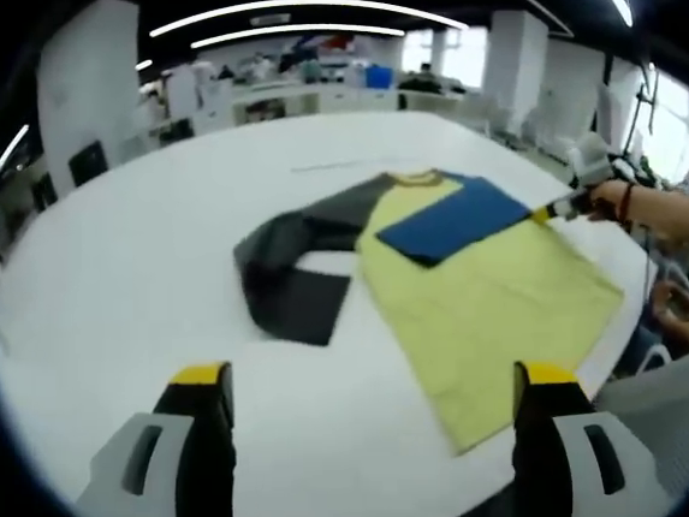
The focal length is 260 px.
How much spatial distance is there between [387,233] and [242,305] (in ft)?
0.657

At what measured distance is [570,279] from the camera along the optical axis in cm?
26.0

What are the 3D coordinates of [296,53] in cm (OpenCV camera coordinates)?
(-123.7, -463.3, 436.8)

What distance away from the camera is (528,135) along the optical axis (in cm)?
250.4

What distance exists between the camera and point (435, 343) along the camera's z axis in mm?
216

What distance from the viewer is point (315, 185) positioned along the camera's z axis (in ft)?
1.473

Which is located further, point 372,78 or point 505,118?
point 505,118

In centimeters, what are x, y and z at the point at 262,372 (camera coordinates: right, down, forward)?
(-7.3, 9.8, 19.9)

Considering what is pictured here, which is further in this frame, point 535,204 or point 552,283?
point 535,204

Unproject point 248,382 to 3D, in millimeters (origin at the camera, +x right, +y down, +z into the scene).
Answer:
(-85, 106, 190)

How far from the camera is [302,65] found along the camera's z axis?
14.571 feet

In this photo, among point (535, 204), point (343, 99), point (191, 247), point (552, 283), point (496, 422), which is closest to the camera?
point (496, 422)

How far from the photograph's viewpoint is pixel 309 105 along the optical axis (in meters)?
2.316

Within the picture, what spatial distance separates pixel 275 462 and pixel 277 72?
6.394 m

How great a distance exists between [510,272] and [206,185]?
1.897 ft

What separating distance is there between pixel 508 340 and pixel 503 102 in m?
4.676

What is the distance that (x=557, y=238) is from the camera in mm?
329

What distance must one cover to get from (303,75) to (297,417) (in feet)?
20.084

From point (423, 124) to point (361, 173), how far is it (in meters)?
0.587

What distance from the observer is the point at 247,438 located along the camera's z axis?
153 mm

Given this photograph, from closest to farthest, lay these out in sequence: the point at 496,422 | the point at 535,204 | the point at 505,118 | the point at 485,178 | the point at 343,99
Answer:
the point at 496,422 < the point at 535,204 < the point at 485,178 < the point at 343,99 < the point at 505,118

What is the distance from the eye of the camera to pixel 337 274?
0.931 feet

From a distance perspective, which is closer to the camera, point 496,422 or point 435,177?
point 496,422
